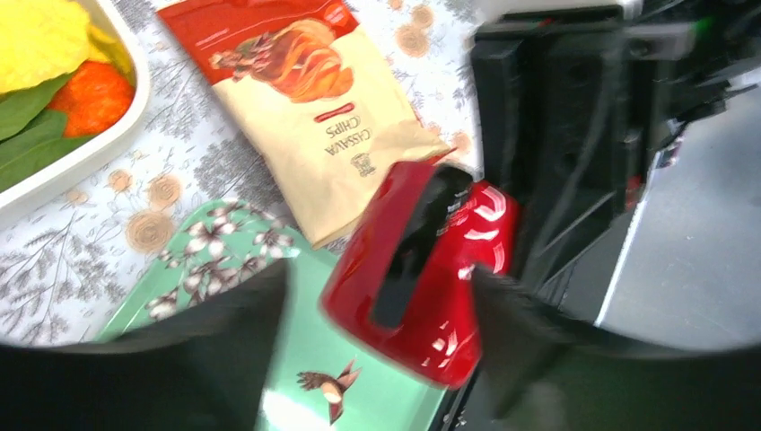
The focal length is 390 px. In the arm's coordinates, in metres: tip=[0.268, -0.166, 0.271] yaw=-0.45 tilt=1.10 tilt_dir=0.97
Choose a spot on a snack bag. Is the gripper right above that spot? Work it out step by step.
Snack bag: pixel (289, 58)
Where the gripper would land: (376, 268)
Error right in the picture: about -0.034 m
Error up in the picture: about 0.233 m
Picture right, in the arm's axes = (cos(yaw), sin(yaw)) = (cos(-0.45), sin(-0.45)) = (0.900, -0.435)
Picture up, in the arm's axes = (-sin(yaw), cos(yaw)) = (0.435, 0.900)
Move = error right * picture right + error up * picture up = -0.034 * (0.900, -0.435) + 0.233 * (0.435, 0.900) = (0.071, 0.224) m
Target = tip + move = (0.268, -0.166) + (0.071, 0.224) = (0.339, 0.058) m
Length of the move = sqrt(0.071^2 + 0.224^2) = 0.235 m
Lined up (within 0.02 m)? 0.235 >= 0.02, so no
